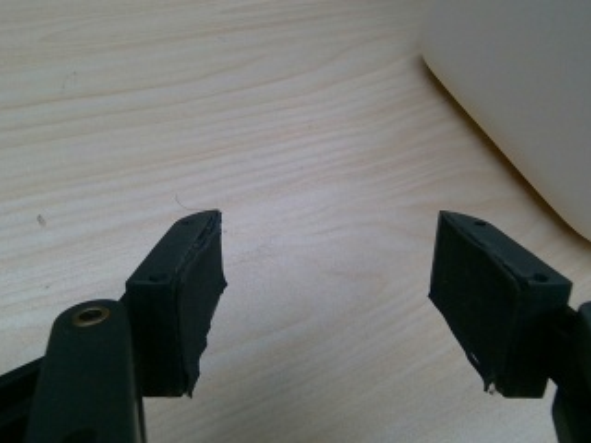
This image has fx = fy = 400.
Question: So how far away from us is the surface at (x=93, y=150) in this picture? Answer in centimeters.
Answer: 17.4 centimeters

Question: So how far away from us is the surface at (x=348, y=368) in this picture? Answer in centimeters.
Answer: 13.6 centimeters

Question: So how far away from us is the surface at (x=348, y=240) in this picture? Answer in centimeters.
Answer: 16.3 centimeters

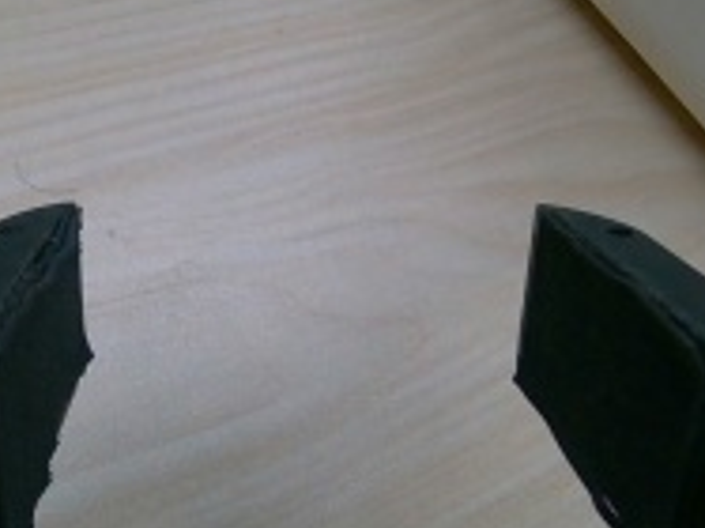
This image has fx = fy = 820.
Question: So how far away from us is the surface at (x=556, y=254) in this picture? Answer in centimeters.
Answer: 8.8 centimeters

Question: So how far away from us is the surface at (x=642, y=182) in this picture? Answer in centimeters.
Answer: 19.8 centimeters

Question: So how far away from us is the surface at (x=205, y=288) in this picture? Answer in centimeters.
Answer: 15.9 centimeters

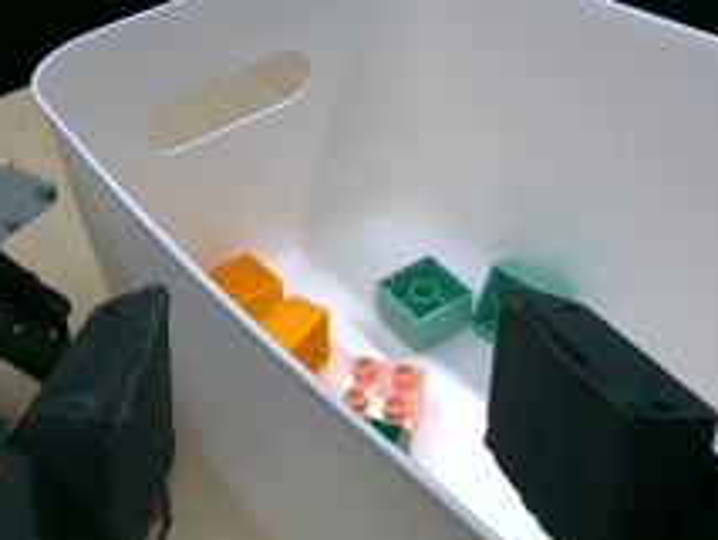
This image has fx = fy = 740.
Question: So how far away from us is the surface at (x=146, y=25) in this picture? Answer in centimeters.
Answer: 27.0 centimeters

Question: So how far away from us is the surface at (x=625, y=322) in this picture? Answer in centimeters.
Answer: 31.8 centimeters

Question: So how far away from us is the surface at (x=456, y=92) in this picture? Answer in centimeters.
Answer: 33.3 centimeters

